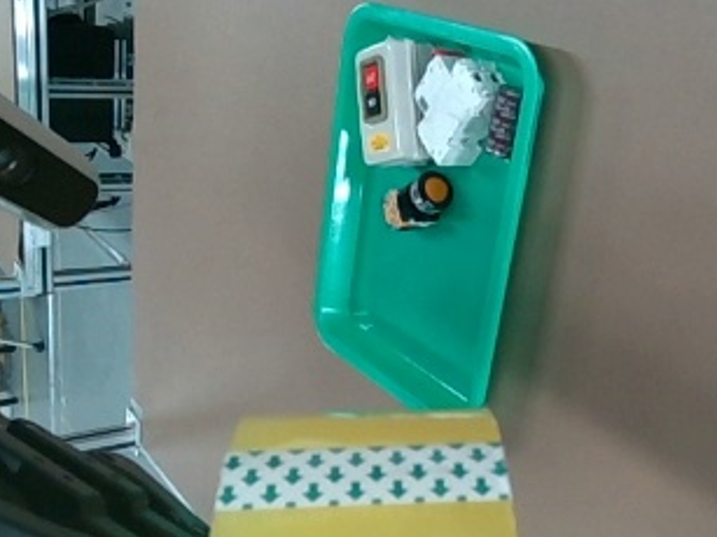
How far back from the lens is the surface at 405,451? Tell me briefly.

About 5.9in.

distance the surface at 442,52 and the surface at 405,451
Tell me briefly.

Looks like 25.4in.

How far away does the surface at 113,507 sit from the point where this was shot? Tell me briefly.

10.1in, roughly.

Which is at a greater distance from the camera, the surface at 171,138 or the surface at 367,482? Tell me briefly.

It's the surface at 171,138.

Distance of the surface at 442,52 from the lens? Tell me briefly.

That's 29.8in.

